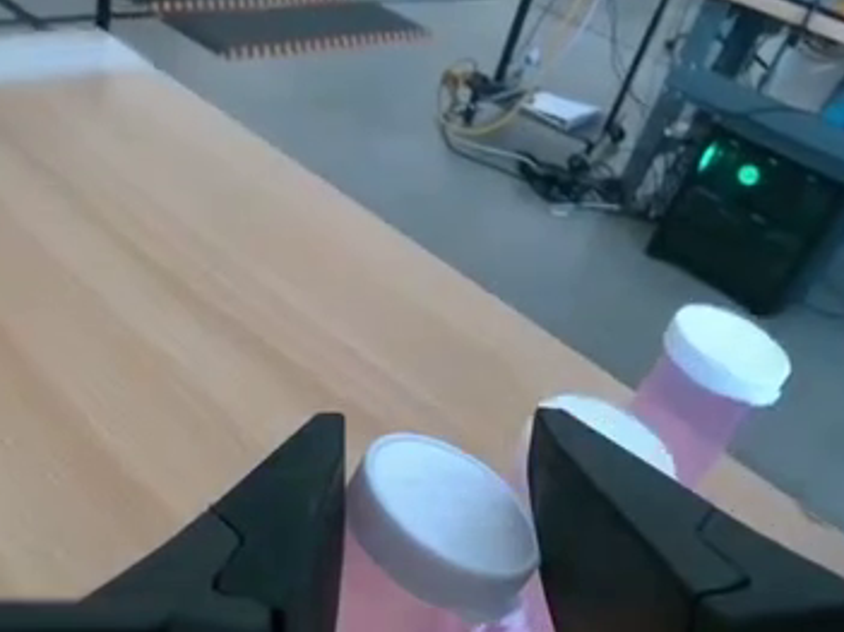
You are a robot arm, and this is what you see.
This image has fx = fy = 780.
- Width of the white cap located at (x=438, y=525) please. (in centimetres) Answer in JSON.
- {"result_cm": 2.5}
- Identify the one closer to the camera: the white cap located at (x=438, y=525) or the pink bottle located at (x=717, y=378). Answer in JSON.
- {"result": "white cap"}
